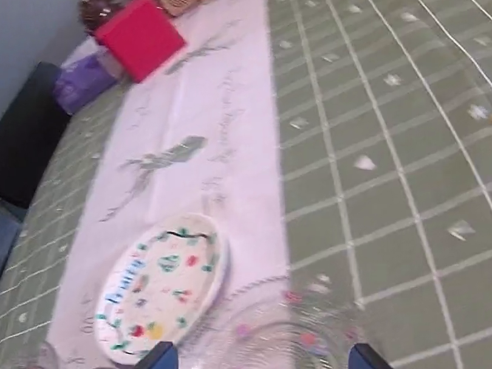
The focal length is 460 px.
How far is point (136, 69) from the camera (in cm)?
76.2
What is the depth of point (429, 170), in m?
0.311
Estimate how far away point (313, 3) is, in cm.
59.4
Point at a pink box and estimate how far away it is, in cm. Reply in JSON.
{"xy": [140, 33], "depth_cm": 72.7}
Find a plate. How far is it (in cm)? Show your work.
Position in the image: (167, 280)
Edges: (105, 354), (213, 223)
Apparent span = sqrt((213 - 105)^2 + (354 - 223)^2) = 170 px
Physical span: about 14.7 cm
Depth = focal length * physical span / apparent span = 460 * 14.7 / 170 = 39.8 cm
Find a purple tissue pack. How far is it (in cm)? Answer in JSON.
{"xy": [82, 79], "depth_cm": 86.1}
